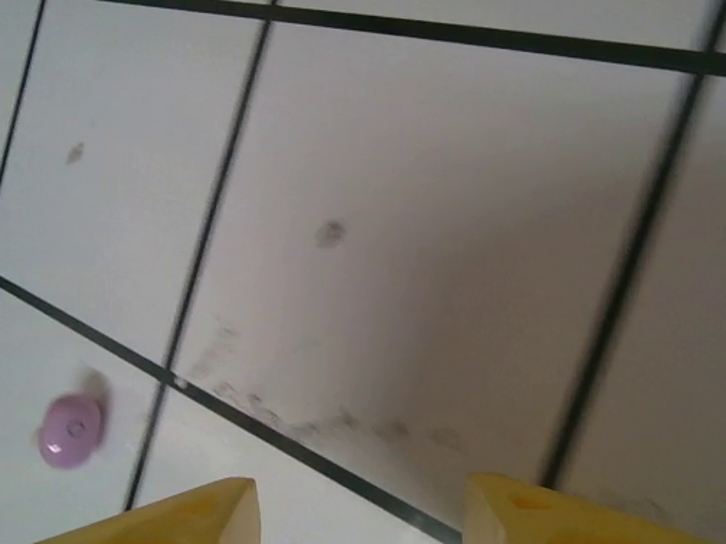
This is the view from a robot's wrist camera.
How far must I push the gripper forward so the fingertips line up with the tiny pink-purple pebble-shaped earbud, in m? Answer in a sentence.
To be level with the tiny pink-purple pebble-shaped earbud, the gripper must still advance 0.06 m.
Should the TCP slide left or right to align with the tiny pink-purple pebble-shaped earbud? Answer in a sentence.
The tiny pink-purple pebble-shaped earbud is positioned to the gripper's left.
